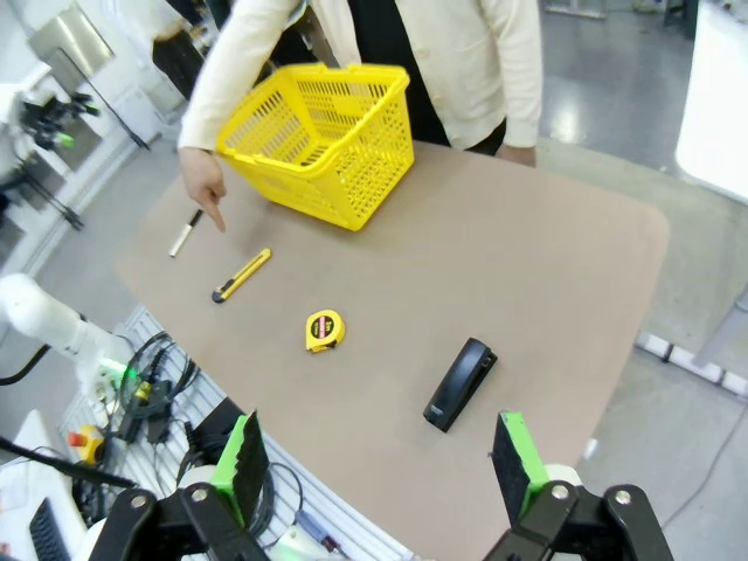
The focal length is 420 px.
Relative to the camera, is the yellow basket at 318,137 closer or farther than the black stapler?
farther
Is the black stapler positioned on the right or on the left of the yellow basket at 318,137, as seen in the image?
right
Where the yellow tape measure at 325,327 currently is, that's where the black stapler at 476,359 should go; what's the move in the camera's left/right, up/down and forward/back directions? I need it in centimetres.
19.4 cm left, 2.6 cm up and 14.1 cm forward
Down or up in the picture: which way must the black stapler go to end up at the yellow basket at 318,137?
up
